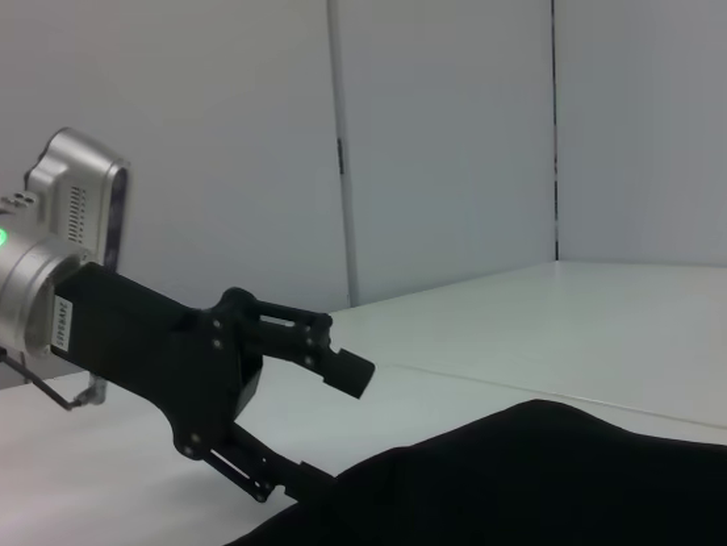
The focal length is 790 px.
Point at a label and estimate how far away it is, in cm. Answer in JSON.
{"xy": [61, 334], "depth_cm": 38.4}
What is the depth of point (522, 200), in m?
1.199
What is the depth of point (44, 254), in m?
0.375
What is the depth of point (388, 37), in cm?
102.7
